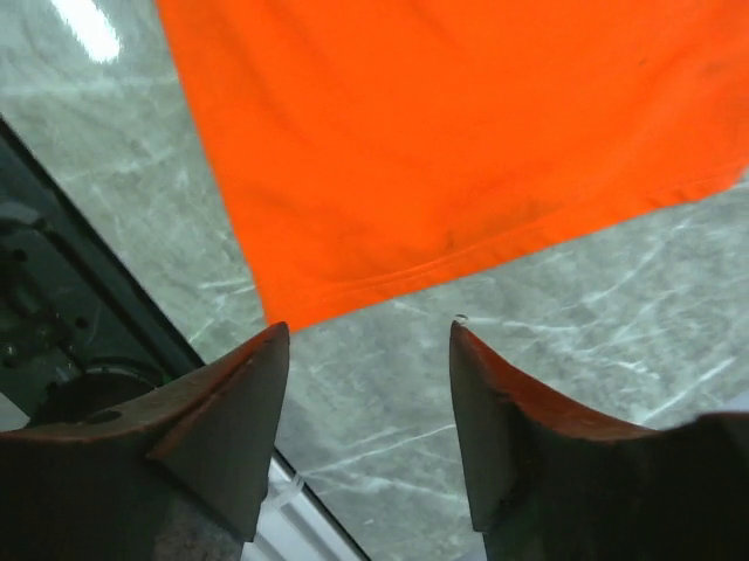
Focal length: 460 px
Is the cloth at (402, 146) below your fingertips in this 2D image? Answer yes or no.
No
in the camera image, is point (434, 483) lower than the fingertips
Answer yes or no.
Yes
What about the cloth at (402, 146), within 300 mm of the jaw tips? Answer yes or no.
Yes
